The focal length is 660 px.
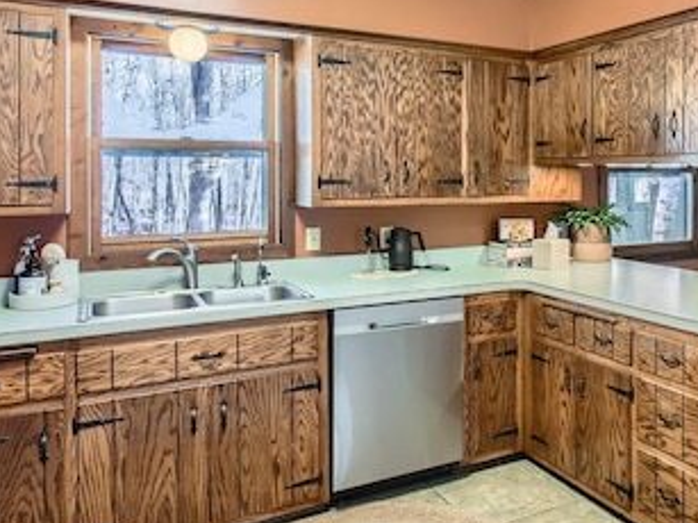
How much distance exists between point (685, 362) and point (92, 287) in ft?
8.23

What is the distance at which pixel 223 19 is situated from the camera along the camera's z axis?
123 inches

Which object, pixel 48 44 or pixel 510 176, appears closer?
pixel 48 44

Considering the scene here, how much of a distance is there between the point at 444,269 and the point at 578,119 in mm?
1096

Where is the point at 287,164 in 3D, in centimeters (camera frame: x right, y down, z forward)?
(-29, -51, 350)

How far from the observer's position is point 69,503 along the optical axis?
8.83 ft

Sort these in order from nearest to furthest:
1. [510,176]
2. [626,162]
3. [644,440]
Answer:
[644,440], [626,162], [510,176]

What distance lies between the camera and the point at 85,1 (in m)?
2.91

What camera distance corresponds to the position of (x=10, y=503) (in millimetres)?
2645

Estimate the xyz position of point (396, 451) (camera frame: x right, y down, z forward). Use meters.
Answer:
(0.24, 0.83, 3.08)

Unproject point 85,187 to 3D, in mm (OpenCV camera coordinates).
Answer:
(-1115, -350, 3232)

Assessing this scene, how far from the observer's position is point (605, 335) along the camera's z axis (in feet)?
8.75

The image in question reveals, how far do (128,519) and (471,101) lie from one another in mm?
2423

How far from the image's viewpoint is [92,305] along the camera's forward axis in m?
3.02

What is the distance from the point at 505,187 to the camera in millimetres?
3631

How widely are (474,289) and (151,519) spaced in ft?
5.07

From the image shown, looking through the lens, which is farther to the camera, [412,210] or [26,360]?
[412,210]

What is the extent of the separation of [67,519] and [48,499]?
0.10 metres

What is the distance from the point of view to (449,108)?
3.47 meters

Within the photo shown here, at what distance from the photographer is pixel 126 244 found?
3305 mm

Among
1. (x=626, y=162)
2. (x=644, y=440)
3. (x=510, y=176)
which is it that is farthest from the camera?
(x=510, y=176)

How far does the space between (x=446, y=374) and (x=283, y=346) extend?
30.4 inches

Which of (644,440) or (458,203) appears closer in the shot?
(644,440)
